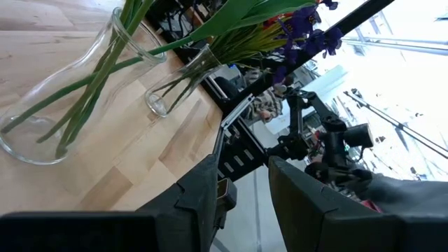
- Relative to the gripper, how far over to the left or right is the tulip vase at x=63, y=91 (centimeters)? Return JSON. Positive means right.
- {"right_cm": -13.2}
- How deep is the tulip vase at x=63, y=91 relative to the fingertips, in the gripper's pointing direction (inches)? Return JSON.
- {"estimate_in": 2.8}
